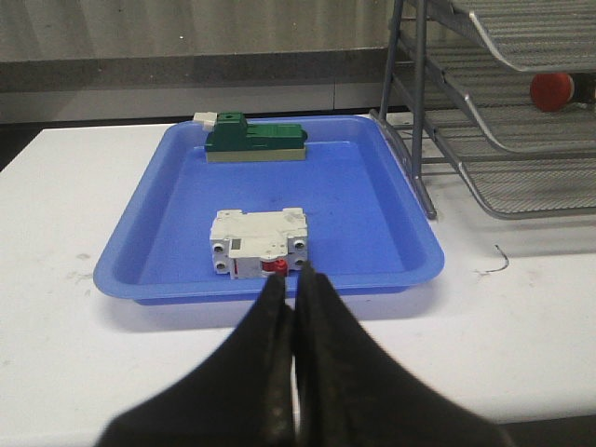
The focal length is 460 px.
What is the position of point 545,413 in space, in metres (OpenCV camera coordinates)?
(0.146, 0.123, 0.274)

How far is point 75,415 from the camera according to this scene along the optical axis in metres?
0.274

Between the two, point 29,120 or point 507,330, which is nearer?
point 507,330

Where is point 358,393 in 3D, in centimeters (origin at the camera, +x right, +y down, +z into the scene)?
(0.8, 2.6, 6.5)

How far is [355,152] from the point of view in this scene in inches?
21.91

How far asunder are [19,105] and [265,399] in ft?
2.312

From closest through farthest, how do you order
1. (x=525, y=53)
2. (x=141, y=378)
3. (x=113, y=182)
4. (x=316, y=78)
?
(x=141, y=378) → (x=525, y=53) → (x=113, y=182) → (x=316, y=78)

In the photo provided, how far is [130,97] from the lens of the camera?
2.097 ft

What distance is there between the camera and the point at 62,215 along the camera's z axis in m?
0.457

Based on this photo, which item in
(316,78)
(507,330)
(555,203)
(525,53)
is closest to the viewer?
(507,330)

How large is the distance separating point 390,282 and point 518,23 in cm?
30.3

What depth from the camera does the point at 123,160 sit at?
55.8 centimetres

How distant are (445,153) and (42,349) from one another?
352 mm

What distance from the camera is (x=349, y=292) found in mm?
339

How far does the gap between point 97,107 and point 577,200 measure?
596 millimetres

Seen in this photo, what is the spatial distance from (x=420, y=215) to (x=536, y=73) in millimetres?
136

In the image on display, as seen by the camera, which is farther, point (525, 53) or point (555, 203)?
point (555, 203)

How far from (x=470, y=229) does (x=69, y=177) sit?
1.421 feet

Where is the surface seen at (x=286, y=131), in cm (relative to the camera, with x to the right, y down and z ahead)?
(-1.4, -8.6, 54.1)

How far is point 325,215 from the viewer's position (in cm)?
44.1

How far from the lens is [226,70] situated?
62.7 centimetres

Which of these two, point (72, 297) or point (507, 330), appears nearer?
point (507, 330)

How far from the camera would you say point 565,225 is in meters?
0.426
